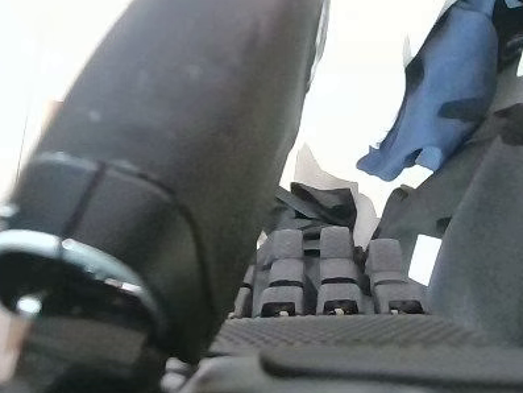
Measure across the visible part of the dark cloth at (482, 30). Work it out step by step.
Real size ≈ 6.1 cm
Endpoints: (454, 4), (513, 58)
Size in the image = sqrt((513 - 454)^2 + (58 - 4)^2) = 80 px
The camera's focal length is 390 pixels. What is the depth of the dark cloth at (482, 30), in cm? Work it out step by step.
Depth = focal length * real size / size in the image = 390 * 6.1 / 80 = 29.7 cm
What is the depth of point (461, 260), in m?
0.237
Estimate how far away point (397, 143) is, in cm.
32.5
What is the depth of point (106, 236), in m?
0.047
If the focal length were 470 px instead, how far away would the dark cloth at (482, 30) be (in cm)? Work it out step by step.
Depth = focal length * real size / size in the image = 470 * 6.1 / 80 = 35.8 cm
